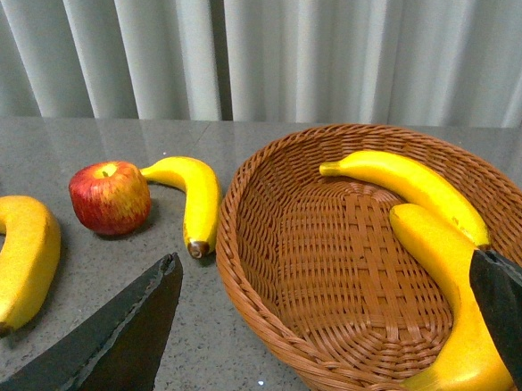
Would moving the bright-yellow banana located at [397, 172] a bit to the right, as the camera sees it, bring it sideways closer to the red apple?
no
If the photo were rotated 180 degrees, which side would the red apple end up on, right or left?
right
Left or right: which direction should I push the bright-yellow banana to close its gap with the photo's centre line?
left
